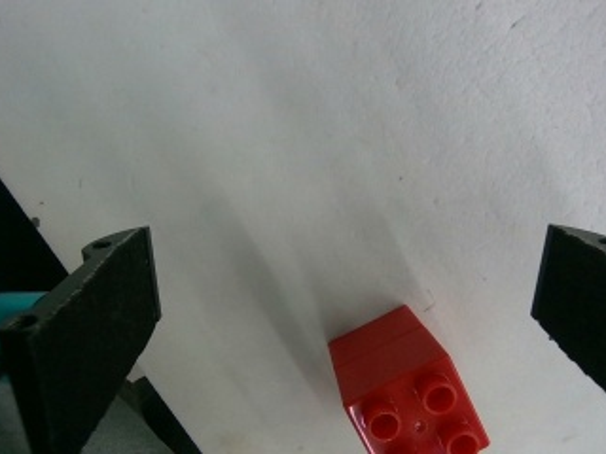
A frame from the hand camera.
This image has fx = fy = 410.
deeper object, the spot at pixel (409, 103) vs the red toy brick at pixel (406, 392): spot at pixel (409, 103)
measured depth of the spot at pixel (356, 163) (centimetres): 13.7
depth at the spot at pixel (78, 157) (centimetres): 12.9
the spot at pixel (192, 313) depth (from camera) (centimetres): 14.0
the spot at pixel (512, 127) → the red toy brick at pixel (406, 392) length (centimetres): 9.4
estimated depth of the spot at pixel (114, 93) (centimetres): 12.7
